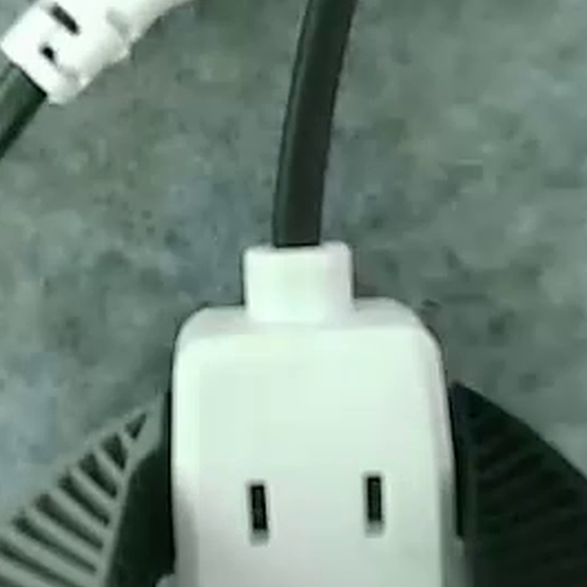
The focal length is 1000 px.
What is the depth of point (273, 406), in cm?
9.8
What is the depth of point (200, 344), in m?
0.099
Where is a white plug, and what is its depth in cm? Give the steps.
Position in the image: (313, 450)
Endpoints: (176, 518), (452, 501)
Size in pixels = √((452 - 176)² + (518 - 501)²) = 277 px
Actual size ≈ 2.8 cm
Distance from the camera = focal length · actual size / size in pixels = 1000 · 2.8 / 277 = 10.1 cm
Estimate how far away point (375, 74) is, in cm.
12.1
